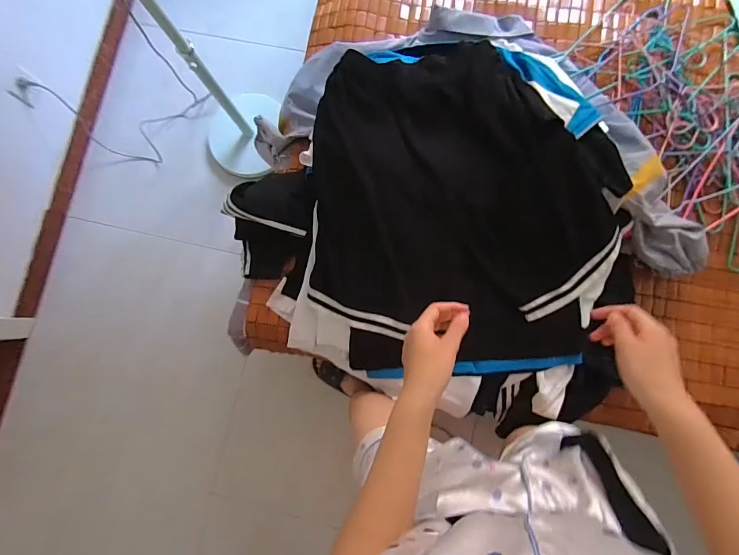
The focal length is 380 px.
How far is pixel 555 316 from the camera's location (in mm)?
756

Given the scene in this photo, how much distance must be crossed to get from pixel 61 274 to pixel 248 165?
0.802m

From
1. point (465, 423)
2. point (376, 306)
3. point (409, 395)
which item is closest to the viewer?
point (409, 395)

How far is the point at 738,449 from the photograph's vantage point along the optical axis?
2.604ft

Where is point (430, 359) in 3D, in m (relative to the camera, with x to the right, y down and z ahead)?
(0.068, 0.091, 0.425)

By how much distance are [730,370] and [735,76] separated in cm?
63.4

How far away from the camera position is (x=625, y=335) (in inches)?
16.75

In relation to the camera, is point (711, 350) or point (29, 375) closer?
point (711, 350)

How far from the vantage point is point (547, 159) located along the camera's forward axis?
0.711 metres

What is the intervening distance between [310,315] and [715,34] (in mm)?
1093

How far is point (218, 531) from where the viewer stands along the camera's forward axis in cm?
128.3

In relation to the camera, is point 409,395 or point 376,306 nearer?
point 409,395

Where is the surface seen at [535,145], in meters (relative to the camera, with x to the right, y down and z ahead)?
(0.310, -0.247, 0.714)

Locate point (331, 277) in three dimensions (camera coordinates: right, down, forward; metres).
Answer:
(-0.078, -0.001, 0.777)

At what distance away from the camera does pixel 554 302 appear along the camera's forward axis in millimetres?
754

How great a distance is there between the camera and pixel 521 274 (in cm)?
75.0

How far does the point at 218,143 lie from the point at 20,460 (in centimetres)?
133.7

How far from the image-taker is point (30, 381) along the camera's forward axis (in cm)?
136.4

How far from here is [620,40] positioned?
34.13 inches

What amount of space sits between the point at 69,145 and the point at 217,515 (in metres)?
1.420

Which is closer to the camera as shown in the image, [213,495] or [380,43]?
[380,43]

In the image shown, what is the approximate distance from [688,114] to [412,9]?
2.163ft

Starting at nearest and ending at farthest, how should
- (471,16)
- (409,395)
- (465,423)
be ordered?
(409,395), (471,16), (465,423)
